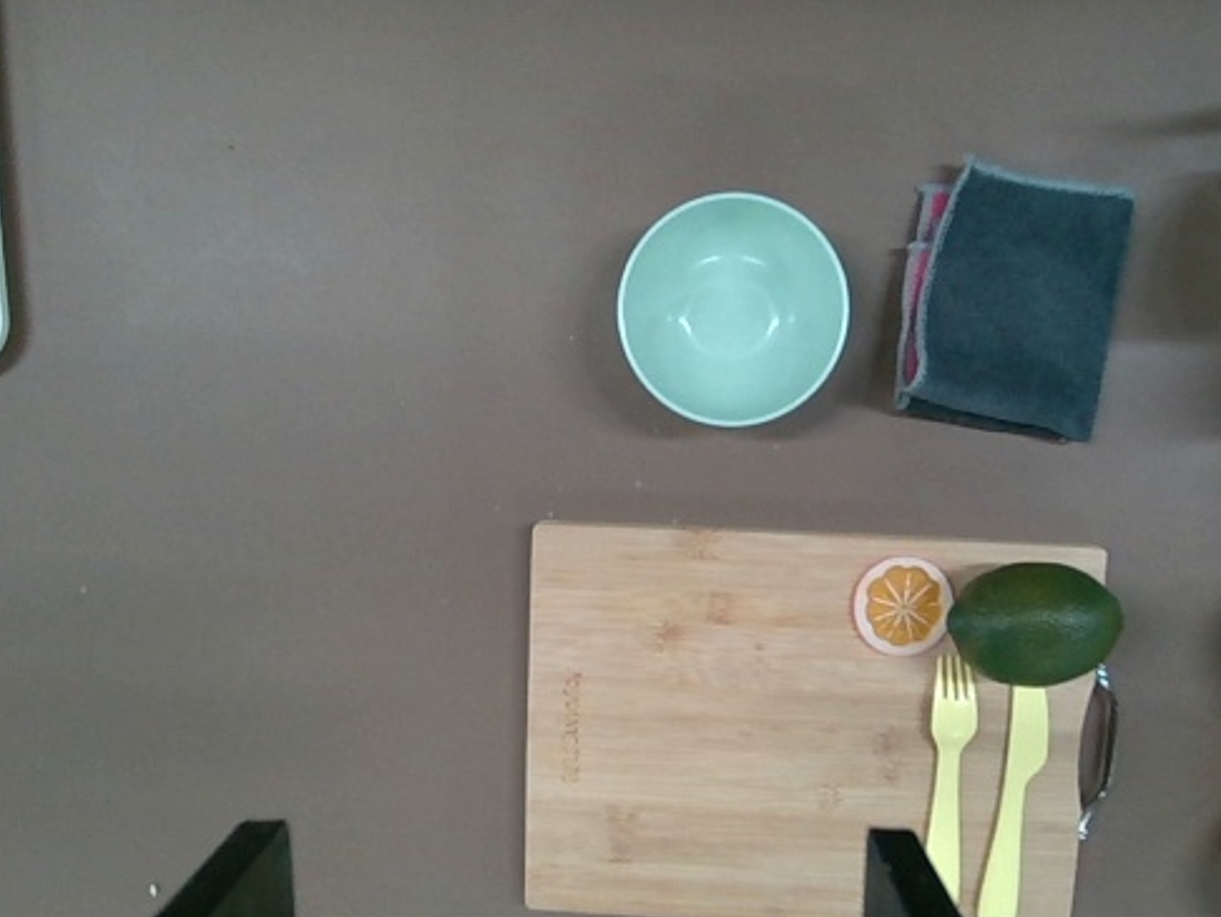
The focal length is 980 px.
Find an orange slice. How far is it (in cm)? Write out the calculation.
Location: (905, 594)
Endpoints: (901, 558), (901, 654)
Span in the image = 654 − 558 = 96 px
Physical span ≈ 5.5 cm
Distance = focal length × physical span / span in the image = 980 × 5.5 / 96 = 56.1 cm
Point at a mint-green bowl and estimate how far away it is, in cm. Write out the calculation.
Location: (732, 292)
Endpoints: (733, 192), (733, 425)
Span in the image = 425 − 192 = 233 px
Physical span ≈ 12.4 cm
Distance = focal length × physical span / span in the image = 980 × 12.4 / 233 = 52.2 cm
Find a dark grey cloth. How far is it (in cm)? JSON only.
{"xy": [1011, 315], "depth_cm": 53.4}
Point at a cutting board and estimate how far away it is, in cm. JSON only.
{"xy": [722, 737], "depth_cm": 57.4}
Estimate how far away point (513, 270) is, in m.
0.563
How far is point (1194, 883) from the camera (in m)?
0.587
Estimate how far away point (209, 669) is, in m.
0.596
